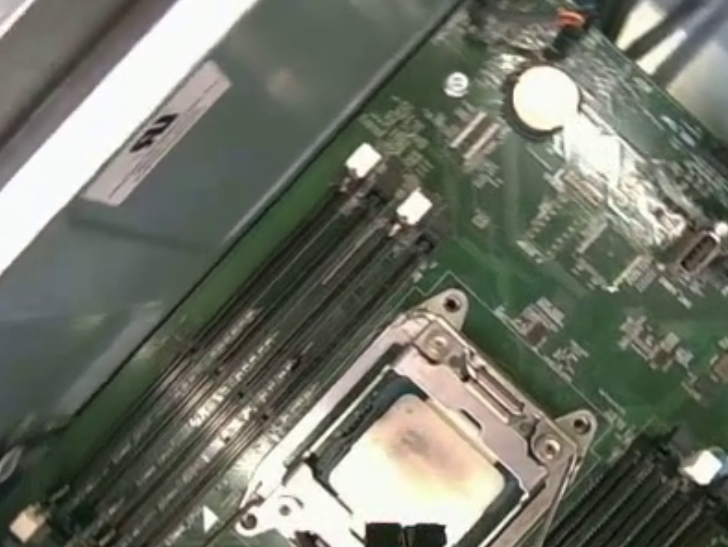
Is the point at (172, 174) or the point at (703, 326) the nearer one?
the point at (172, 174)

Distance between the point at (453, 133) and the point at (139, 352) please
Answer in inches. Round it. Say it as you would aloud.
five inches

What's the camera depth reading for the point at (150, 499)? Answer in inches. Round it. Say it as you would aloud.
nine inches

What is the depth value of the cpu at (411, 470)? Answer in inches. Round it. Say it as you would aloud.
nine inches

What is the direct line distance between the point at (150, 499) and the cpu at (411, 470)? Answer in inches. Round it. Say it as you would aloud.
three inches

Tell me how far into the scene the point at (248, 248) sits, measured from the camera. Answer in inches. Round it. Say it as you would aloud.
nine inches

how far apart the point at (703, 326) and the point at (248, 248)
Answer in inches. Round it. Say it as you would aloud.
six inches

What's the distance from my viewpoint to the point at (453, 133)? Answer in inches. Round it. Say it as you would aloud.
nine inches

